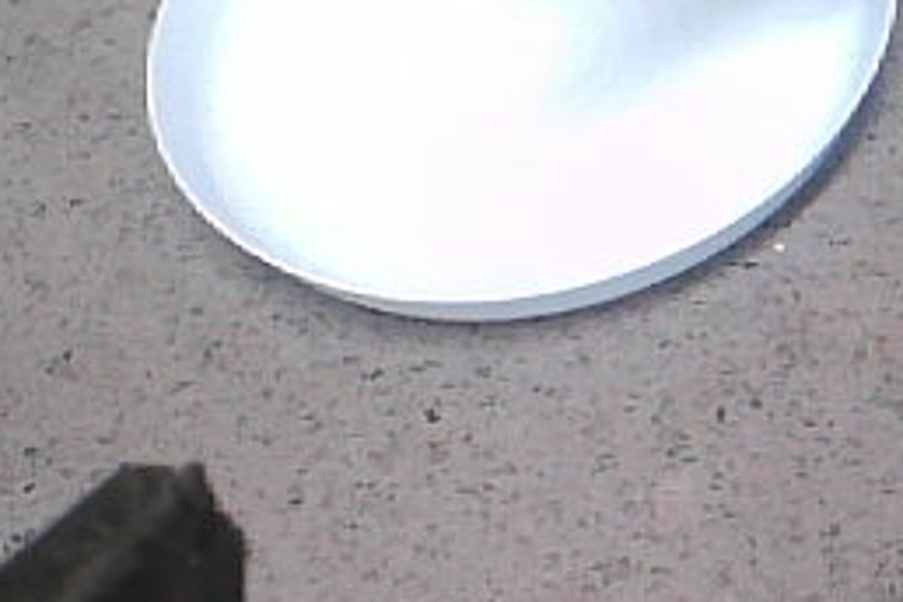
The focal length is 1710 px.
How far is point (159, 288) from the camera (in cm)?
39.9
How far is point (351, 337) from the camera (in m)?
0.381
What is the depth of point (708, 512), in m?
0.339
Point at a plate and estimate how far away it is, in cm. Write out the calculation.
Pixel: (544, 19)
Endpoints: (152, 40), (887, 40)
Apparent size = 887 - 152 = 735 px
Real size ≈ 17.9 cm
Distance = focal length * real size / apparent size = 1710 * 17.9 / 735 = 41.6 cm
